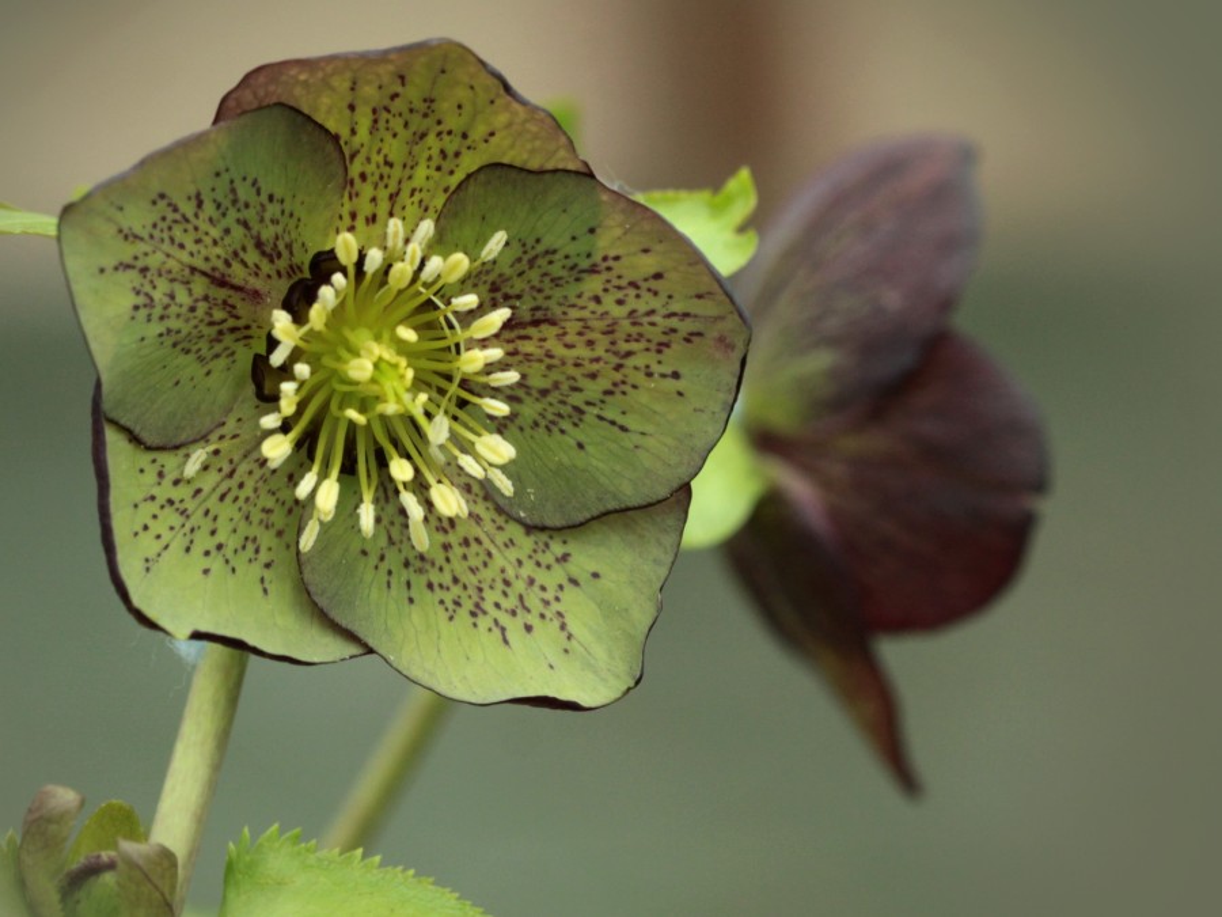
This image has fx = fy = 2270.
What's the length of the vector from the flower center seen at (386, 379) to the hellebore flower seen at (397, 379)?

0.1 centimeters

Can you estimate how far the point at (325, 541) is from the point at (455, 86)?

3.8 centimeters

Is it more than 10 centimeters from the camera to the hellebore flower seen at (397, 379)? Return a boolean.

true

Which of the flower center seen at (386, 379) and the point at (761, 393) is the camera farther from?

the point at (761, 393)

Camera-to-point at (455, 86) range?

17.9 centimeters

Which object, the point at (325, 541) or the point at (883, 525), has more distance to the camera?

the point at (883, 525)

What's the straight distance from the point at (761, 393) over to the point at (883, 525)?

2.1 centimeters

